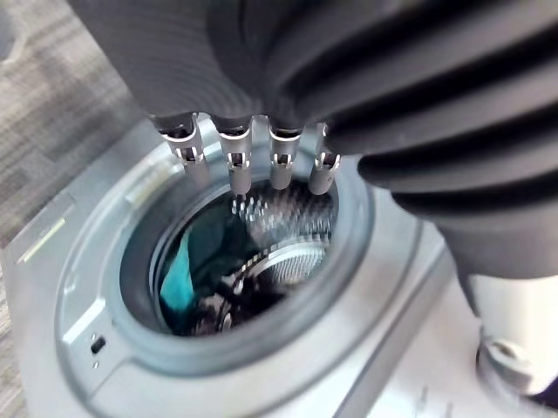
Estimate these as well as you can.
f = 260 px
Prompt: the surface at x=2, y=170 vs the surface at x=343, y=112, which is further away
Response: The surface at x=2, y=170.

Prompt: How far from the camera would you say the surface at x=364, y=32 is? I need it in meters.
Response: Roughly 0.052 meters.

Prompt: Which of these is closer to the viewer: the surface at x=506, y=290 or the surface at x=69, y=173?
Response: The surface at x=506, y=290.

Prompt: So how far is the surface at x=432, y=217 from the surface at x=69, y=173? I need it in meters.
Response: Roughly 0.668 meters.

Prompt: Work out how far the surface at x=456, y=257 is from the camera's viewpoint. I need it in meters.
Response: Roughly 0.080 meters.

